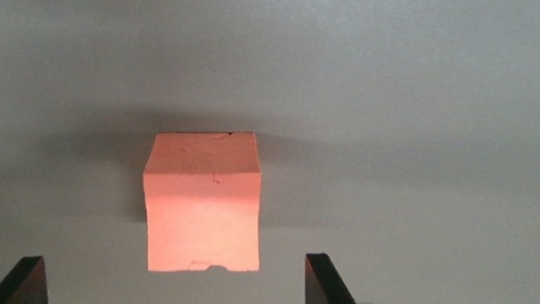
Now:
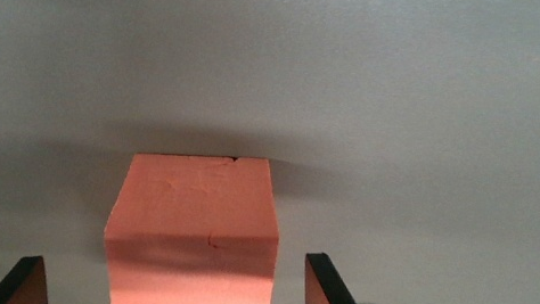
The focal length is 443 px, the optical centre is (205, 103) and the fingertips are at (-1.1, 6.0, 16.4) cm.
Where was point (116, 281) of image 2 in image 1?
[151, 212]
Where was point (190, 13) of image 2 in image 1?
[193, 29]
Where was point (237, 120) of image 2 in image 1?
[231, 105]
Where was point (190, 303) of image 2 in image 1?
[203, 226]
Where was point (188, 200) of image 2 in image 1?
[198, 158]
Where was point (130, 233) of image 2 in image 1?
[159, 177]
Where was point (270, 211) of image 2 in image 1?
[256, 161]
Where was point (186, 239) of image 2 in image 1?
[198, 179]
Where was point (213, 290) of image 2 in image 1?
[218, 216]
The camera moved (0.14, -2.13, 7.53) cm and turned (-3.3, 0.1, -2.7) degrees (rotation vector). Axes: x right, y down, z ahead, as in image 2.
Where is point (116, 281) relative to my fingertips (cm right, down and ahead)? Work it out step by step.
Match in image 1: (151, 212)
Lens distortion: small
Corrected for the turn = (151, 212) rotated by (3.3, -0.1, 2.7) degrees = (146, 183)
Parallax in y = 183 - 281 = -98 px
Pixels from centre = 183 - 103 = 80 px
Depth = (focal length * move down - pixels from centre * move ahead) / parallax = (443 * (-2.13) - 80 * 7.53) / (-98) = (-943.59 - 602.4) / (-98) = -1545.99 / (-98) = 15.8 cm
Right of the camera = (x - centre x) * depth / focal length = (116 - 205) * 15.8 / 443 = -3.2 cm
Down from the camera = (y - centre y) * depth / focal length = (281 - 103) * 15.8 / 443 = 6.3 cm
From the fingertips = (right, down, depth) - fingertips = (-3.2, 6.3, 15.8) - (-1.1, 6.0, 16.4) = (-2.1, 0.3, -0.6) cm
If I closed now, would that point be between the fingertips? maybe
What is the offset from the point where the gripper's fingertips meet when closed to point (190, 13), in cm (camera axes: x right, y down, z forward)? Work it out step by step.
Match in image 1: (193, 29)
Lens distortion: small, but the parallax is too slight for a reliable depth
Estimated depth ≈ 18.2 cm
Right of the camera = (x - centre x) * depth / focal length = (190 - 205) * 18.2 / 443 = -0.6 cm
Down from the camera = (y - centre y) * depth / focal length = (13 - 103) * 18.2 / 443 = -3.7 cm
From the fingertips = (right, down, depth) - fingertips = (-0.6, -3.7, 18.2) - (-1.1, 6.0, 16.4) = (0.5, -9.7, 1.8) cm
If I closed now, would that point be between the fingertips? no
